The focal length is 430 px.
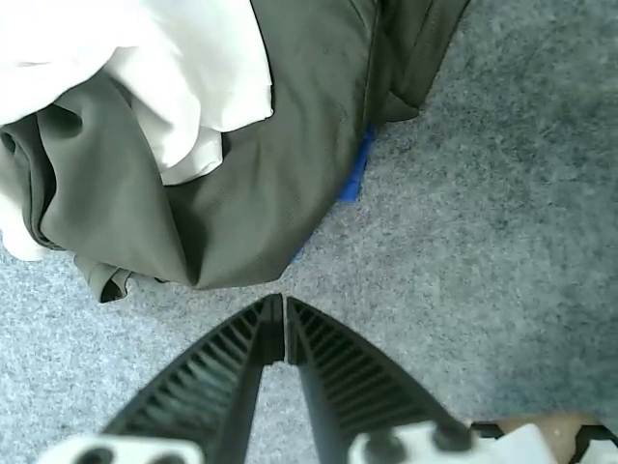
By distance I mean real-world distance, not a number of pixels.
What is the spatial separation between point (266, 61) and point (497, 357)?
19.3cm

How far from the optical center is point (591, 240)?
221mm

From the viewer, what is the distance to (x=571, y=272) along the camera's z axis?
8.84 inches

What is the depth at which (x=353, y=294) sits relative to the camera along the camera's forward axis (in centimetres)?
25.3

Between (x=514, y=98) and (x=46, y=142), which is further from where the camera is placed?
(x=514, y=98)

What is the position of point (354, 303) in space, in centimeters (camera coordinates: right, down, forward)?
(2.8, 4.1, 25.4)

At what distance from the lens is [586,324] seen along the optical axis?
0.225m

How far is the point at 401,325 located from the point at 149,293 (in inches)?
6.46

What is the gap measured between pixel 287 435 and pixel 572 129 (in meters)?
0.236

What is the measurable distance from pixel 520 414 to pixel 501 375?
0.022 meters

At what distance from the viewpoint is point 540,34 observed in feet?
0.715

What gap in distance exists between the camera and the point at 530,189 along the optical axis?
0.226m

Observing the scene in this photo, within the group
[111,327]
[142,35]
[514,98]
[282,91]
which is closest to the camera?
[142,35]

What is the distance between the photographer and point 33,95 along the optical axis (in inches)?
7.18

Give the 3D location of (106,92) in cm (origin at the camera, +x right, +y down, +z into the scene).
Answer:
(-8.7, -6.1, 19.0)

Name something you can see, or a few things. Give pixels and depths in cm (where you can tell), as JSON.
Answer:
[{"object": "white shirt", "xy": [183, 88], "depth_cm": 17.0}, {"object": "blue shirt", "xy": [354, 173]}, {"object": "olive shirt", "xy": [261, 146], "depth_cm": 19.9}]

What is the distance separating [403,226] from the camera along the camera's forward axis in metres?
0.243

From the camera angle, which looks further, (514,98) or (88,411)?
(88,411)
